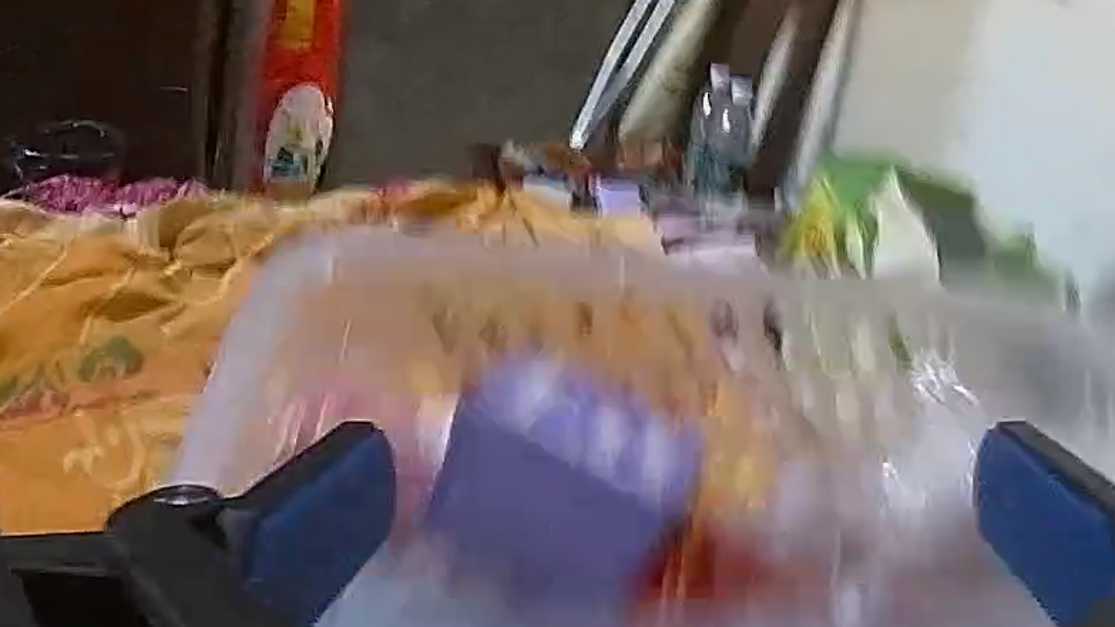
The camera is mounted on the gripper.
**I'm about to grab the purple box. How wide is it? (in meters) Number only.**
0.06

**What depth does the camera see the purple box at? (in meters) Number only.**
0.23

